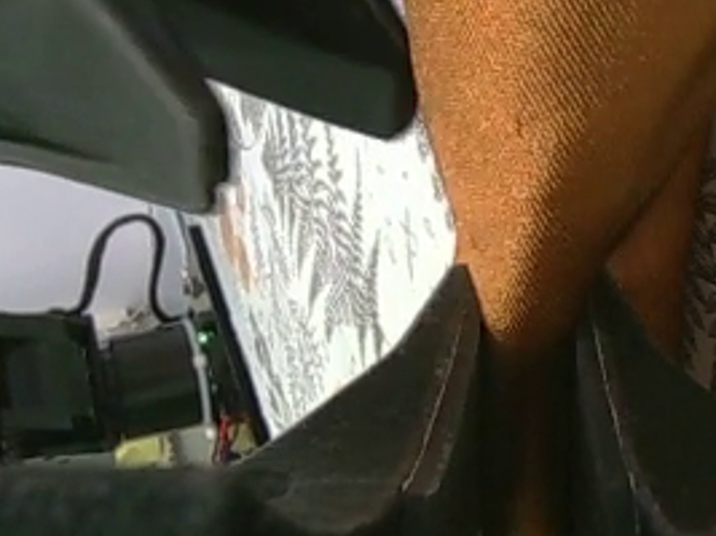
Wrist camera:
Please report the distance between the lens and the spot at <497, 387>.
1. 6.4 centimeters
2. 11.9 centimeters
2

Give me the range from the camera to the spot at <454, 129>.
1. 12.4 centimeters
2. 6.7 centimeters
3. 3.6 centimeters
1

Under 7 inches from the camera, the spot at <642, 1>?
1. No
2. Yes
2

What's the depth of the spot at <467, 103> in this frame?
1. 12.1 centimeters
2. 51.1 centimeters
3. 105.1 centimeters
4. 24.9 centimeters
1

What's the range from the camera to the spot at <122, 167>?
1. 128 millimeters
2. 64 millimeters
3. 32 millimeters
1

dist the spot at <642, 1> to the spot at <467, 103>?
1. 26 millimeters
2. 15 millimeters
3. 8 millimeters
1

